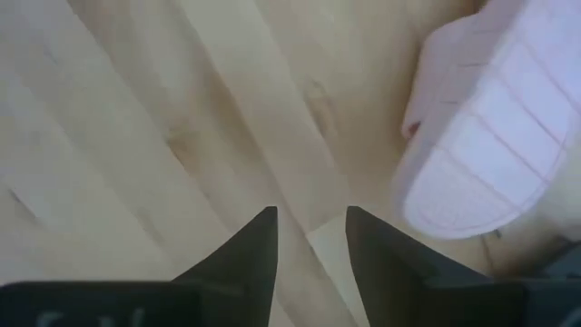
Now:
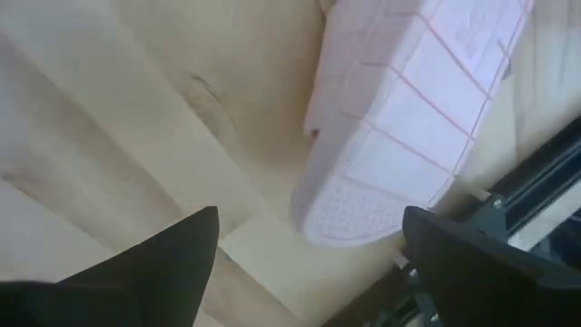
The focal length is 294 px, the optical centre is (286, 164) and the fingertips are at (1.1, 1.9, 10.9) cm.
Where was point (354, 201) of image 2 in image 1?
[454, 186]
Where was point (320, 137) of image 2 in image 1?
[421, 126]
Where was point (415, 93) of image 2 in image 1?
[509, 92]
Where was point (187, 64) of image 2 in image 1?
[310, 72]
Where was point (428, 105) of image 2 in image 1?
[520, 106]
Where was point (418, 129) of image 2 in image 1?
[511, 125]
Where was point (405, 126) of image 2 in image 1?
[500, 120]
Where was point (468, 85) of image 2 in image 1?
[557, 95]
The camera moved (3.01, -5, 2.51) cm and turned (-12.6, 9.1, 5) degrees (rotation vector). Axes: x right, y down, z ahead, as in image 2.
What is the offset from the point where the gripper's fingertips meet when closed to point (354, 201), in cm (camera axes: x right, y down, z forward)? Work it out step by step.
In image 1: (454, 186)
Lens distortion: small
With the camera's turn undone = (454, 186) rotated by (12.6, -9.1, -5) degrees = (397, 110)
Shift in y = 110 - 201 = -91 px
Pixels from centre = 110 - 164 = -54 px
Depth = (focal length · move down - pixels from centre · move ahead) / shift = (294 · (-5) - (-54) · 2.51) / (-91) = (-1470 - (-135.54)) / (-91) = -1334.46 / (-91) = 14.7 cm
Right of the camera = (x - centre x) · depth / focal length = (354 - 286) · 14.7 / 294 = 3.4 cm
Down from the camera = (y - centre y) · depth / focal length = (201 - 164) · 14.7 / 294 = 1.8 cm
From the fingertips = (right, down, depth) - fingertips = (3.4, 1.8, 14.7) - (1.1, 1.9, 10.9) = (2.3, -0.1, 3.8) cm
Would closing now pinch that exact spot? no
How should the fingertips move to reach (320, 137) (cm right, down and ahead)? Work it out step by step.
In image 1: (421, 126)
Lens distortion: small
With the camera's turn undone = (421, 126) rotated by (12.6, -9.1, -5) degrees = (367, 52)
Shift in y = 52 - 137 = -85 px
Pixels from centre = 52 - 164 = -112 px
Depth = (focal length · move down - pixels from centre · move ahead) / shift = (294 · (-5) - (-112) · 2.51) / (-85) = (-1470 - (-281.12)) / (-85) = -1188.88 / (-85) = 14.0 cm
Right of the camera = (x - centre x) · depth / focal length = (320 - 286) · 14.0 / 294 = 1.6 cm
Down from the camera = (y - centre y) · depth / focal length = (137 - 164) · 14.0 / 294 = -1.3 cm
From the fingertips = (right, down, depth) - fingertips = (1.6, -1.3, 14.0) - (1.1, 1.9, 10.9) = (0.5, -3.2, 3.1) cm
Would closing now pinch that exact spot? no
